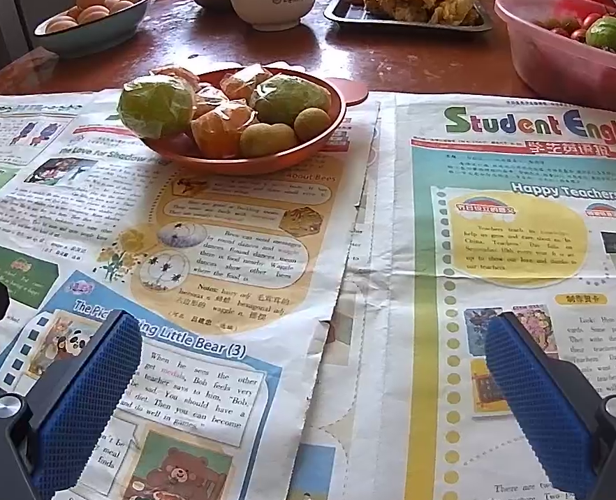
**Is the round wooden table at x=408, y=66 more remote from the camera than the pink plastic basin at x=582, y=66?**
yes

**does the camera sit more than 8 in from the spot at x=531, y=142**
yes

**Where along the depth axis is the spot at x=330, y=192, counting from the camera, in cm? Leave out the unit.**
25.7

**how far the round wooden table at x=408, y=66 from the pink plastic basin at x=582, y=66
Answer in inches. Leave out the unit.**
6.8

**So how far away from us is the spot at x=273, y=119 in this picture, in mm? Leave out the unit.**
272

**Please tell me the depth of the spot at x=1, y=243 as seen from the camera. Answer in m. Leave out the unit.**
0.242

